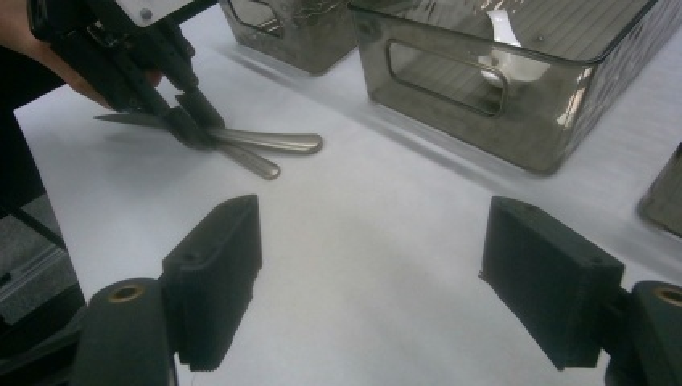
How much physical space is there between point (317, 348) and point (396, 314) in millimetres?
43

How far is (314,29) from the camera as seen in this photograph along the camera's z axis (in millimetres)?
294

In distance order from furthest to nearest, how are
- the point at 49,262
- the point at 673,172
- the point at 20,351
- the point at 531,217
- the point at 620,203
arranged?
the point at 49,262, the point at 20,351, the point at 620,203, the point at 673,172, the point at 531,217

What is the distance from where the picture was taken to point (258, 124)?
298mm

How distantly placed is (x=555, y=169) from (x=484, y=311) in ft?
0.316

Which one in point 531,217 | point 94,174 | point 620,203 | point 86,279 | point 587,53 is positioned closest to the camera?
point 531,217

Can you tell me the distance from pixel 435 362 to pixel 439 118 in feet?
0.491

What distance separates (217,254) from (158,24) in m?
0.248

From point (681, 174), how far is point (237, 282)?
0.189m

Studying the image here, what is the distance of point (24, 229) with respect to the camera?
1283mm

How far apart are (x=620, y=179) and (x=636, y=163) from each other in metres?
0.016

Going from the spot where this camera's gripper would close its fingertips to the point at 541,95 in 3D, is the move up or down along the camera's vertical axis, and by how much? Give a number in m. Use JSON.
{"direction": "up", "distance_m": 0.054}

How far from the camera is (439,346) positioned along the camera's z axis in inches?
6.38

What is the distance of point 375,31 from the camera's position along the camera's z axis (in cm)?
22.4

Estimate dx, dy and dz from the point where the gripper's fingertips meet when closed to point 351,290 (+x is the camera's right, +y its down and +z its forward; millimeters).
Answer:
(-3, 46, 76)

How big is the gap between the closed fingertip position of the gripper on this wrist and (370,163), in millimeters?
133

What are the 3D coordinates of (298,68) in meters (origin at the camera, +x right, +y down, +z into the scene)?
(-0.040, -0.119, 0.334)

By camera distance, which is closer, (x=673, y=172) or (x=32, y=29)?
(x=673, y=172)

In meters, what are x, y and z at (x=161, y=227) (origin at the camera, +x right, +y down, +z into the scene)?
(-0.126, 0.024, 0.246)

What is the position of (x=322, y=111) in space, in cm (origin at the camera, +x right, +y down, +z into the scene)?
(-1.5, -6.7, 28.9)

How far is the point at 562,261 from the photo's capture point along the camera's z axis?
0.231ft

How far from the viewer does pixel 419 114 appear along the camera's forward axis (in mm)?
248

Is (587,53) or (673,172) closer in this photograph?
(673,172)

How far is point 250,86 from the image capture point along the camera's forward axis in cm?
33.7

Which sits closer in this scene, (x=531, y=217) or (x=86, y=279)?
(x=531, y=217)

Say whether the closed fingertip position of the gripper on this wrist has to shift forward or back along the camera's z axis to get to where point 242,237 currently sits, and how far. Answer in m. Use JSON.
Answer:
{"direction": "back", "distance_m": 0.030}

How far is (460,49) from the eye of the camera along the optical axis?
18.3 cm
